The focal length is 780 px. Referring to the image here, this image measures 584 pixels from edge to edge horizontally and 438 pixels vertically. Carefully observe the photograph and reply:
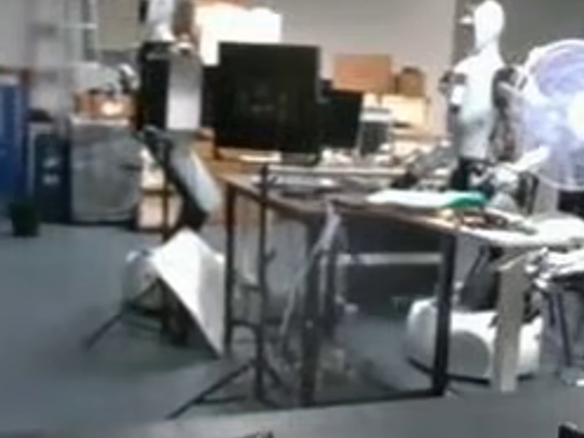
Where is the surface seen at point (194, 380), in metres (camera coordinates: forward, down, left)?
(3.054, 0.629, 0.372)

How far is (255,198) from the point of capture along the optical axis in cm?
279.2

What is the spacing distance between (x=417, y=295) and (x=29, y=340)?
2003 mm

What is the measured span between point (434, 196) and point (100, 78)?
5.387 m

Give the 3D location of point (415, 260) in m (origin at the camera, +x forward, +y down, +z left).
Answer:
(4.257, 0.230, -0.694)

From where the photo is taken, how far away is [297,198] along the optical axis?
2632 mm

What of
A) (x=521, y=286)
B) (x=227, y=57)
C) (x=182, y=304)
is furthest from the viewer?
(x=182, y=304)

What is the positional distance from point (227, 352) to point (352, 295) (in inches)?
42.88

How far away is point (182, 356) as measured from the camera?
334.1 cm

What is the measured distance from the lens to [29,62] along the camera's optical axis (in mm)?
7063

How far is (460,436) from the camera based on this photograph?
669 mm

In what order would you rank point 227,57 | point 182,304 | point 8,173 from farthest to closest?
point 8,173, point 182,304, point 227,57

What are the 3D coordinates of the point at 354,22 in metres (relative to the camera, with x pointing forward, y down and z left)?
(6.863, -1.713, -0.565)

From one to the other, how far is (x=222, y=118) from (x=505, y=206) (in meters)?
1.084

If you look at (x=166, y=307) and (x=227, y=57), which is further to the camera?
(x=166, y=307)

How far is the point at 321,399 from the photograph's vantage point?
9.232 ft

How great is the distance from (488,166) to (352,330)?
3.816 feet

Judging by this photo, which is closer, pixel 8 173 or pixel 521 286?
pixel 521 286

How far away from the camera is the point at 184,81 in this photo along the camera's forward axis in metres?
3.094

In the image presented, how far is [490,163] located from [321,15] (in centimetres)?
423.2

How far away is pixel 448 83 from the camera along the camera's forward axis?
3047mm

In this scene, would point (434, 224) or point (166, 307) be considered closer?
point (434, 224)

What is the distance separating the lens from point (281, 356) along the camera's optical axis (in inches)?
111.67
